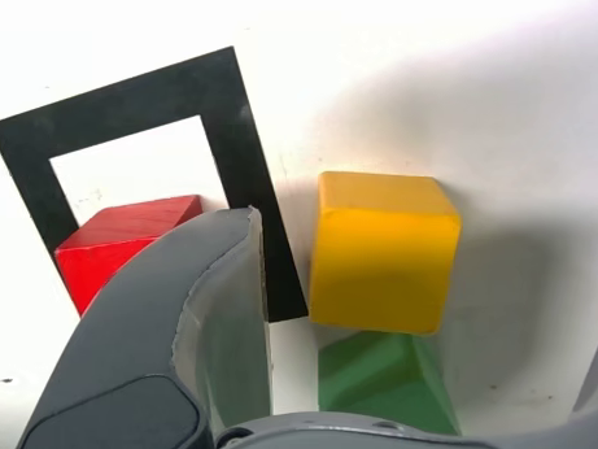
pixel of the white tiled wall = Not in this picture
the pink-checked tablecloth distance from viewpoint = Pink-checked tablecloth not visible
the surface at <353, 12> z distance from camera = 166 millimetres
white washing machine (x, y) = No white washing machine visible
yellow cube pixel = <383, 249>
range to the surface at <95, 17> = 168 millimetres
